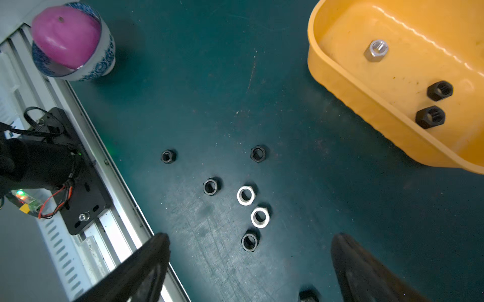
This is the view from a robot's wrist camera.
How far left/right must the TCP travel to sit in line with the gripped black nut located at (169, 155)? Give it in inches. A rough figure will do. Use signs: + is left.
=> 5
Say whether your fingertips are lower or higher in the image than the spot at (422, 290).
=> Higher.
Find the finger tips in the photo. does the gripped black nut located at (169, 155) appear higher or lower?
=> Higher.
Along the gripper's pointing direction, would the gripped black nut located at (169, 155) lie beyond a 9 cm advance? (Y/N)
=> Y.
